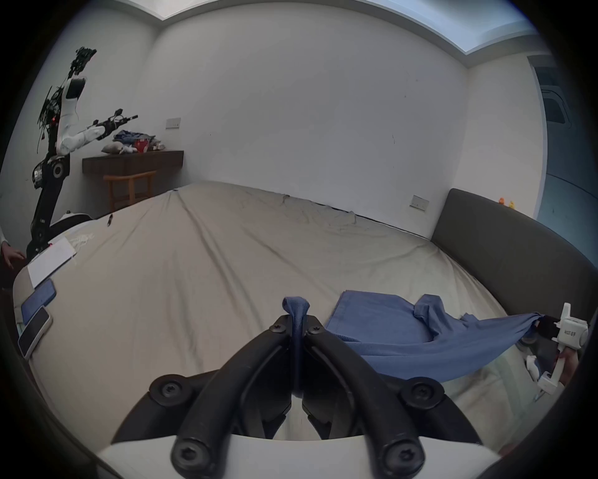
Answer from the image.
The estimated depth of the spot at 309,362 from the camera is 78 mm.
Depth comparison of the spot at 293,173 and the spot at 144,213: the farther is the spot at 293,173.
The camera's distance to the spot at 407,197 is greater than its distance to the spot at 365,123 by 189 mm.
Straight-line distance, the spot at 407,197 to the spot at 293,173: 908 mm.
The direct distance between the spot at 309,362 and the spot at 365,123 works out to 1385 mm.
